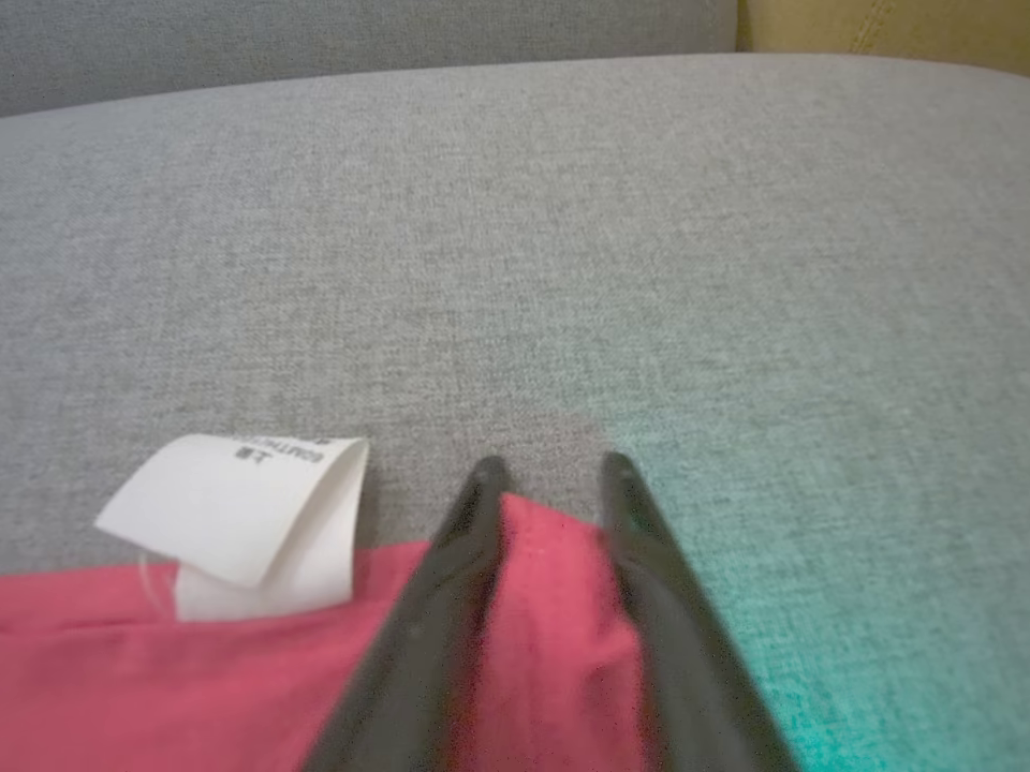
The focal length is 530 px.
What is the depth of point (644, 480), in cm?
10.2
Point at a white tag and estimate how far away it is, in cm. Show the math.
Pixel: (233, 504)
Edge pixels: (93, 524), (354, 531)
Size in pixels = √((354 − 93)² + (531 − 524)²) = 261 px
Actual size ≈ 4.0 cm
Distance from the camera = focal length × actual size ÷ size in pixels = 530 × 4.0 ÷ 261 = 8.1 cm
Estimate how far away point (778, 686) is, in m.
0.09
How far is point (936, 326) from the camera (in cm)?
12.2
